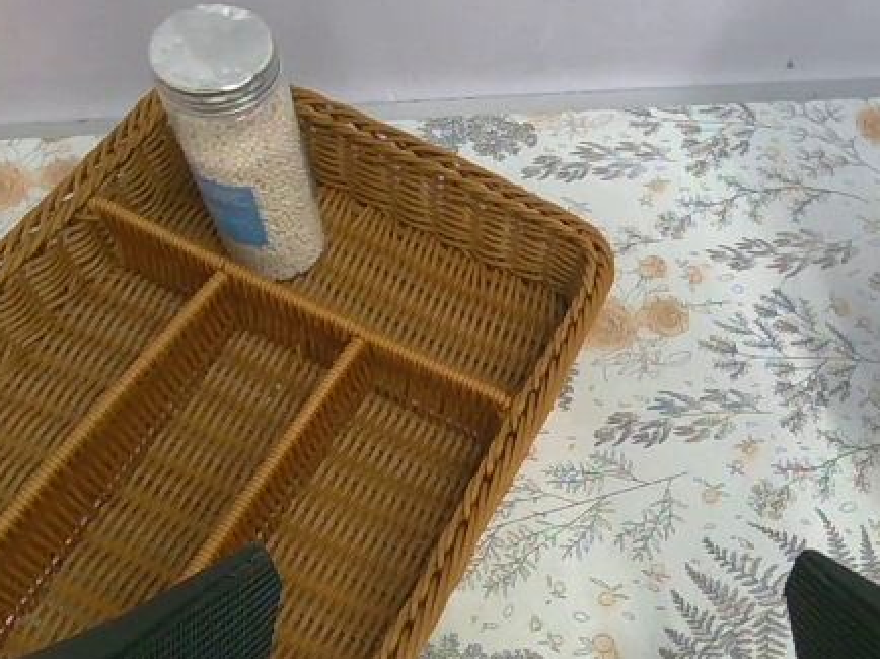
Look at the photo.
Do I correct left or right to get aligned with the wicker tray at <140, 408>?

Left

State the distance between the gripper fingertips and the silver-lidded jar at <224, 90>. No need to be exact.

331 mm

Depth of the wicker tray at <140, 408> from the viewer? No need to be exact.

443 mm

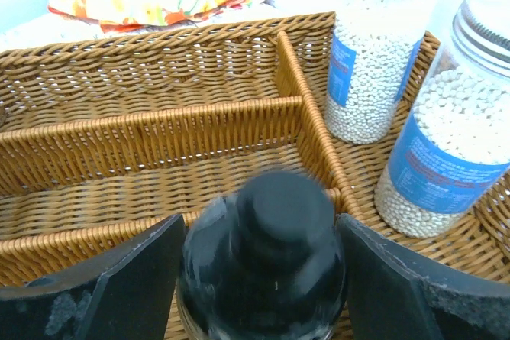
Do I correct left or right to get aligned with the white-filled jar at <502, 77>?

Right

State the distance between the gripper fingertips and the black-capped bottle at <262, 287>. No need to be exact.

50 mm

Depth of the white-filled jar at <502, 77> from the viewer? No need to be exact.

125 mm

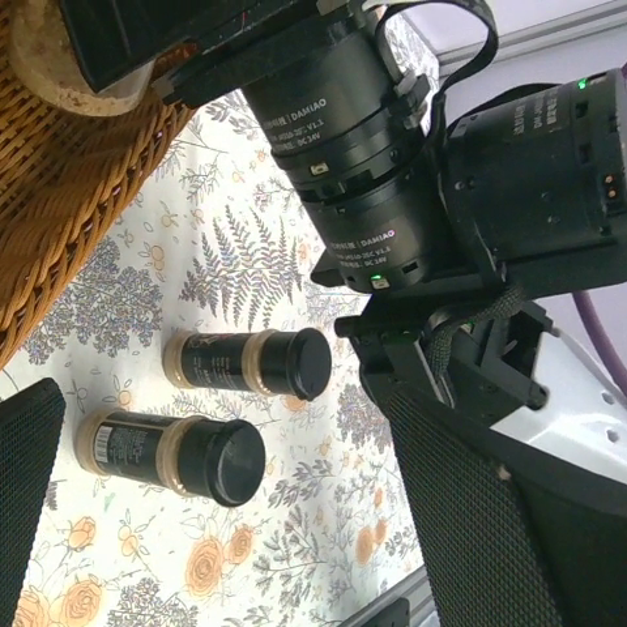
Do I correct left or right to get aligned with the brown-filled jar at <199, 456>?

Left

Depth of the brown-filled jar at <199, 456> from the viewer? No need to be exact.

257 mm

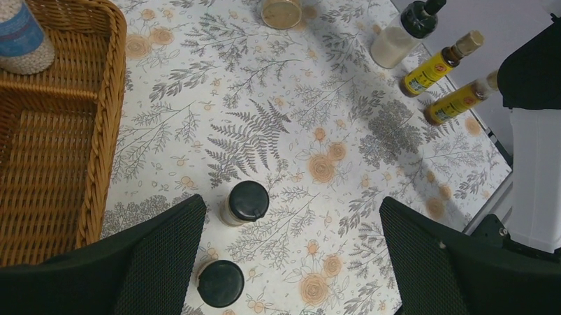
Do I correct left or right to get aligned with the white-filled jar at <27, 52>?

Left

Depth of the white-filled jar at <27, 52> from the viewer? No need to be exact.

315 mm

